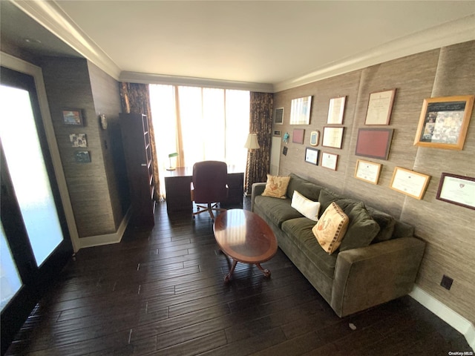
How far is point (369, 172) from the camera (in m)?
2.162
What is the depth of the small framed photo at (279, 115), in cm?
400.4
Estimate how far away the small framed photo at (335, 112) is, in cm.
256.4
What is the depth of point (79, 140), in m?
2.168
